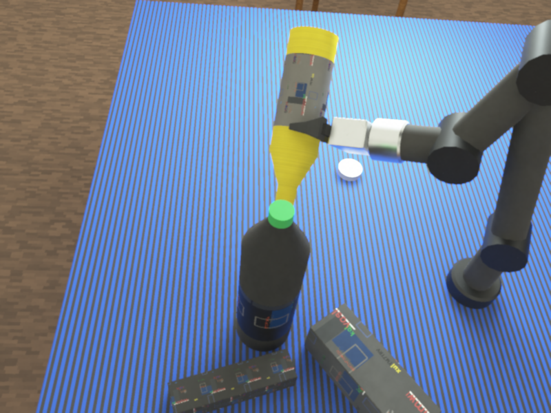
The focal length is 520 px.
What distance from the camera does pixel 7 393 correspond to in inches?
53.07

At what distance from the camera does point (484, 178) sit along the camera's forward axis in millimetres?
1091

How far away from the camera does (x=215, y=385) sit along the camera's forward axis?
0.744 metres

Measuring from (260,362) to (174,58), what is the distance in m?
0.775

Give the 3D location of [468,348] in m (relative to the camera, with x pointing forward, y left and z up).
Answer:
(0.856, -0.314, -0.232)

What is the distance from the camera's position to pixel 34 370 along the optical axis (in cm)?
138.9

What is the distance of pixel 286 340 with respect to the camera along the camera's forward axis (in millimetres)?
837

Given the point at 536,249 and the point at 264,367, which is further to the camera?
the point at 536,249

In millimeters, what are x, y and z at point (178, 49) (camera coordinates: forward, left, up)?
(1261, 234, 376)

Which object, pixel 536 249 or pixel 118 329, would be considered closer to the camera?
pixel 118 329

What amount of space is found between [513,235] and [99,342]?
2.099 ft

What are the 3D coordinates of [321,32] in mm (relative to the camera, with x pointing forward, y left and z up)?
(775, -69, 258)

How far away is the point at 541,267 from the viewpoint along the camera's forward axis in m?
0.967

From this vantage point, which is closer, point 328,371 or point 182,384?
point 182,384

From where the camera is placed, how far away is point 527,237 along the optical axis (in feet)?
2.568

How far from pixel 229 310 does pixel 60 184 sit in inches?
44.96

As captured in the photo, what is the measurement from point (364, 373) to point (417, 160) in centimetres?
30.8

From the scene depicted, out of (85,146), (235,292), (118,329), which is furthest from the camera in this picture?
(85,146)

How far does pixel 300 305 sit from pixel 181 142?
430 millimetres

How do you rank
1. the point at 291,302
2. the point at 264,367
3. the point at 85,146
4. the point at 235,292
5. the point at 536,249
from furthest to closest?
the point at 85,146, the point at 536,249, the point at 235,292, the point at 264,367, the point at 291,302

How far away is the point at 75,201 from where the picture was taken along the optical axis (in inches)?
68.19

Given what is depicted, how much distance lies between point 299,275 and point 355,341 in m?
0.178

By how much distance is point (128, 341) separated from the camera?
2.666 feet
